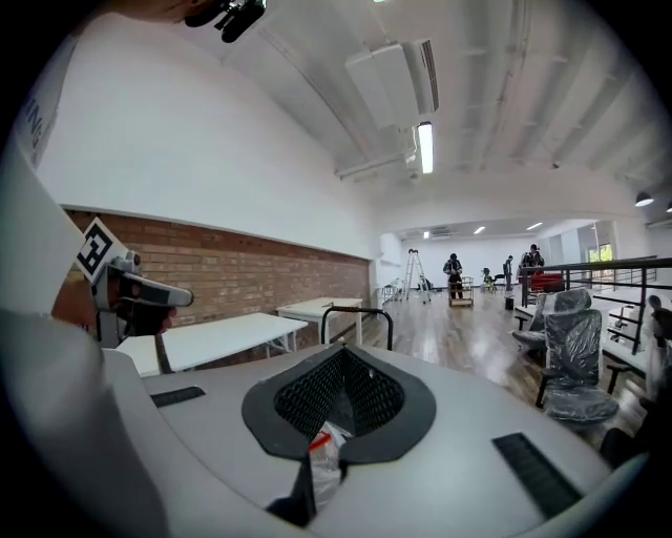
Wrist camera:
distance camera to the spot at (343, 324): 267.2 centimetres
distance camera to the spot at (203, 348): 55.1 centimetres
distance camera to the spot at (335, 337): 240.5 centimetres
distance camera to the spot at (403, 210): 362.1 centimetres
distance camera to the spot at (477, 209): 277.9 centimetres
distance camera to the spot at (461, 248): 514.4 centimetres
